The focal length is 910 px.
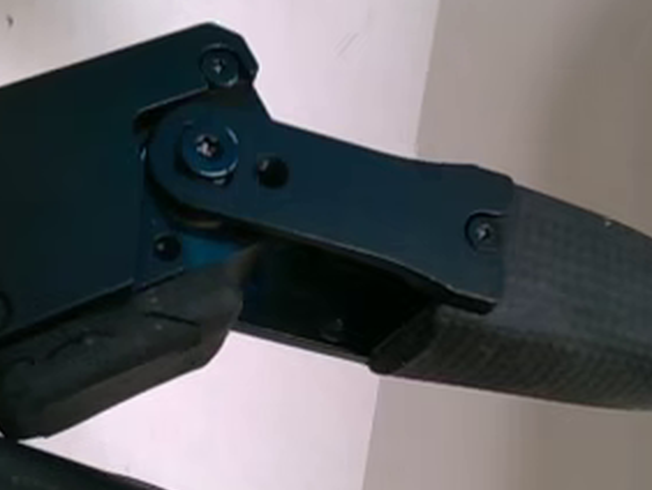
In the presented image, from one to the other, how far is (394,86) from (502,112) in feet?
0.828

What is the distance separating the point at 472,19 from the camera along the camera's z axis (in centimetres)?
103.8

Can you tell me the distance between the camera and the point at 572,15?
3.420 feet

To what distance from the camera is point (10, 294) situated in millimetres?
80

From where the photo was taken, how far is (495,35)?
103.1cm

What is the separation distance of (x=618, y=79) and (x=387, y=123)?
367 mm

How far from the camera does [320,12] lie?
1.960 feet

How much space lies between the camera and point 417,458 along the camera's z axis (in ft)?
2.715

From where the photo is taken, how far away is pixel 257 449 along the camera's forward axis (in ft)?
1.654

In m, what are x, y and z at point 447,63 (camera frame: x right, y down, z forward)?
(0.125, -0.187, 0.977)

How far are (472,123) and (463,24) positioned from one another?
0.419ft

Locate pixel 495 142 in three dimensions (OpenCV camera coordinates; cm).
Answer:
(17.7, -10.6, 98.1)

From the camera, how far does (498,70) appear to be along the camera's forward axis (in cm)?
101.2

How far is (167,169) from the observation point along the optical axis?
8.9 centimetres

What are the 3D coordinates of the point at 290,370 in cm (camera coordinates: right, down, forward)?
(-2.2, 7.8, 55.3)

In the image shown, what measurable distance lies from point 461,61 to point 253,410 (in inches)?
23.67

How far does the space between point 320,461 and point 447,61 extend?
51.7 centimetres
